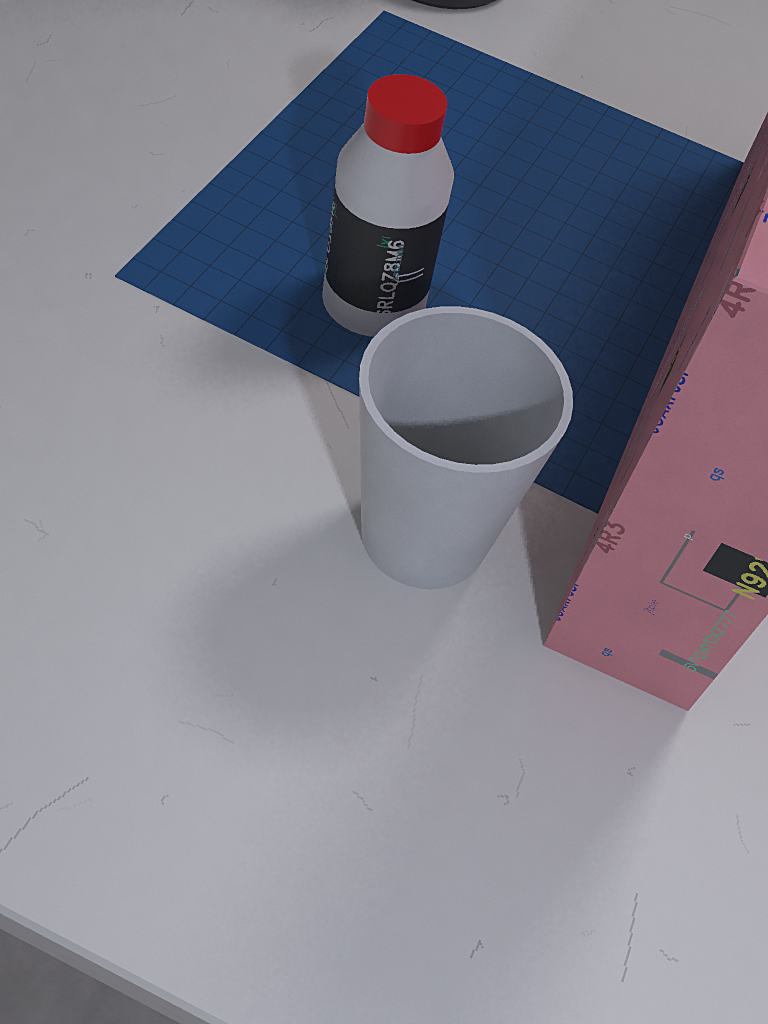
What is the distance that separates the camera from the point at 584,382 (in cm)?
49.7

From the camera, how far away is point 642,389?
49.9cm

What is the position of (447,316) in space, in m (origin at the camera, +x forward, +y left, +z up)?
(0.389, -0.022, 0.067)

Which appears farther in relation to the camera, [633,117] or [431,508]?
[633,117]

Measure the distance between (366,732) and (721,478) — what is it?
5.96 inches

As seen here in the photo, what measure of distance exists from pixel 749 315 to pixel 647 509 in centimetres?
8.2

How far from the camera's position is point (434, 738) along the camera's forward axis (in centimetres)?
39.5

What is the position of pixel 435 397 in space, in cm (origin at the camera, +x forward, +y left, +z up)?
(41.7, -1.9, 4.2)

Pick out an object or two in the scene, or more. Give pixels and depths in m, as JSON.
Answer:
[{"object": "bottle", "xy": [388, 207], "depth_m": 0.438}]

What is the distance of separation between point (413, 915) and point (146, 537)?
167 mm

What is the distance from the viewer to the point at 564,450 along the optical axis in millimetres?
474

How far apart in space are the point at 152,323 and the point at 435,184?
0.444ft

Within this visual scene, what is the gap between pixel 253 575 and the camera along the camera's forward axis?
423 mm

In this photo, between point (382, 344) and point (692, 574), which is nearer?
point (692, 574)

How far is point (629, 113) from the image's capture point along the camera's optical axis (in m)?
0.61

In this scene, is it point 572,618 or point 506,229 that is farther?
point 506,229

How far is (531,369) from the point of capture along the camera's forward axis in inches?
15.38

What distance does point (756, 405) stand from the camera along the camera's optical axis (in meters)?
0.29
